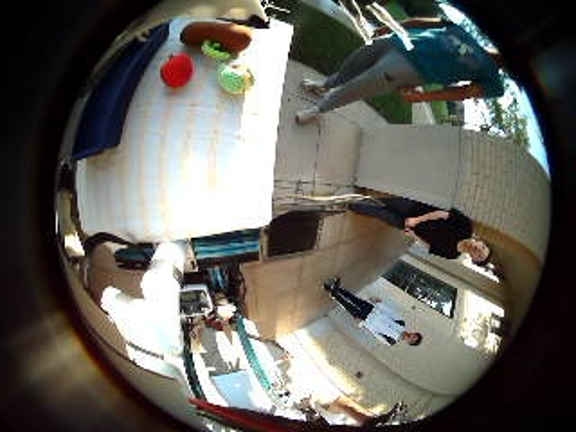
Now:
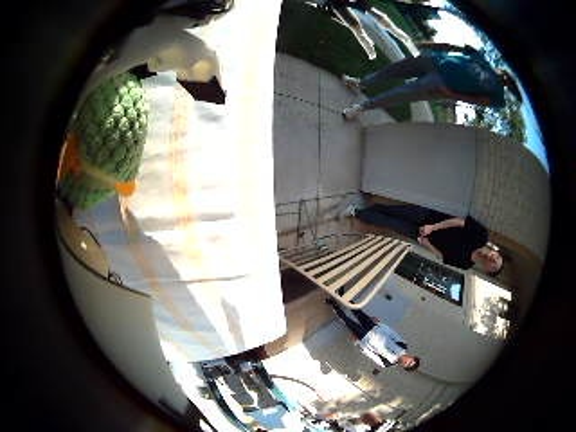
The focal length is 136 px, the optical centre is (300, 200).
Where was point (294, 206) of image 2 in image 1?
[292, 185]
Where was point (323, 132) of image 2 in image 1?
[323, 127]
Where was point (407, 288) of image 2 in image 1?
[398, 295]
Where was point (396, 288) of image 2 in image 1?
[387, 294]
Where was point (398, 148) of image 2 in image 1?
[389, 147]
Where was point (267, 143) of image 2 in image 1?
[279, 96]
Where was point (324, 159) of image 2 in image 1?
[323, 150]
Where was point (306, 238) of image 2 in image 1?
hidden
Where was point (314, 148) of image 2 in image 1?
[314, 139]
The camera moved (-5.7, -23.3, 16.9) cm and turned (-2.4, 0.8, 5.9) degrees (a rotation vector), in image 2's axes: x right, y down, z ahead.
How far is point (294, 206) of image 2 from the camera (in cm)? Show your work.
Match in image 1: (292, 185)
Lens distortion: small
Corrected for the turn = (292, 185) rotated by (2.4, -0.8, -5.9) degrees = (288, 180)
Shift in y = 180 - 206 = -26 px
Pixels from centre = 180 - 200 = -20 px
Depth = (focal length * move down - pixels from centre * move ahead) / shift = (136 * (-23.3) - (-20) * 16.9) / (-26) = (-3168.8 - (-338)) / (-26) = -2830.8 / (-26) = 108.9 cm
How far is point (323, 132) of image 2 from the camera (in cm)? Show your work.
Match in image 1: (323, 127)
Lens distortion: too large to triangulate
Estimated depth ≈ 109.4 cm
